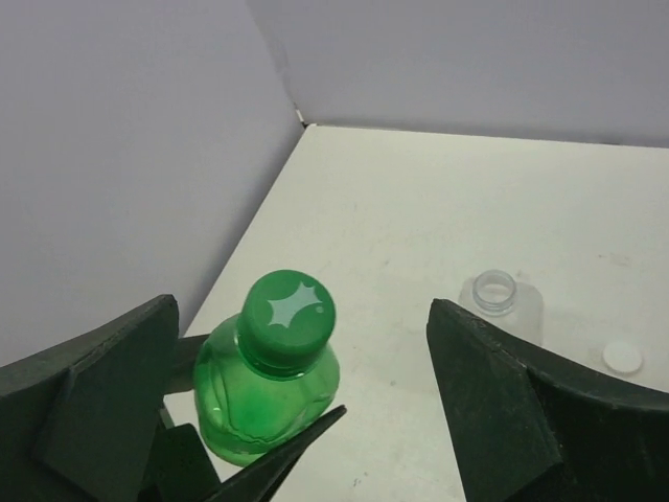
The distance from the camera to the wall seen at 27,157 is 497 mm.
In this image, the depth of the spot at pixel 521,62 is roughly 666 mm.
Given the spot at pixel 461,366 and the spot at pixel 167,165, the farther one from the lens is the spot at pixel 167,165.
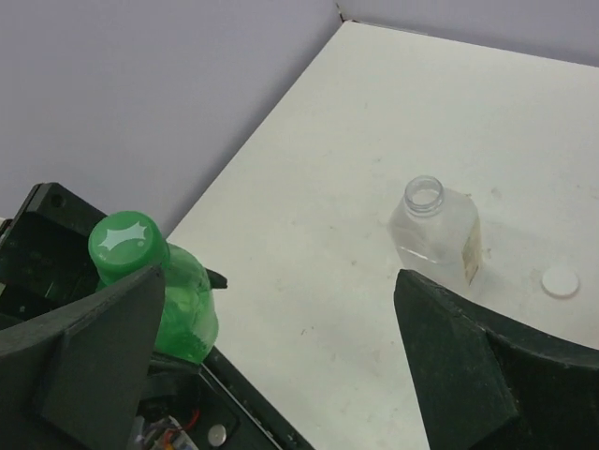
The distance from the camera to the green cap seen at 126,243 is 166 mm.
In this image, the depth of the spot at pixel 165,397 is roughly 523 mm.
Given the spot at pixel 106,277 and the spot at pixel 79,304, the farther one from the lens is the spot at pixel 106,277.
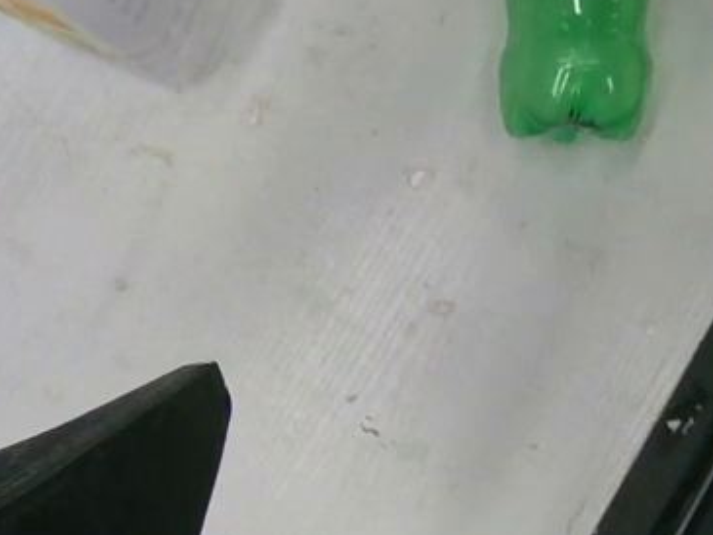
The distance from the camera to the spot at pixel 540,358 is 367 mm.
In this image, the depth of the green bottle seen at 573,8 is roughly 322 mm.
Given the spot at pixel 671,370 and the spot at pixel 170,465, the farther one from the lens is the spot at pixel 671,370.
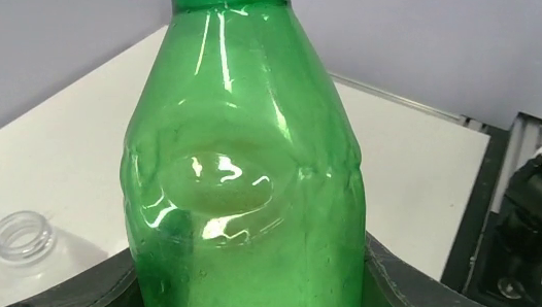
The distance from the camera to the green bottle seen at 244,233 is 83 mm.
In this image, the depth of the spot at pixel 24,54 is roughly 728 mm.
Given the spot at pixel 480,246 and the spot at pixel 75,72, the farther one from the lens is the spot at pixel 75,72.
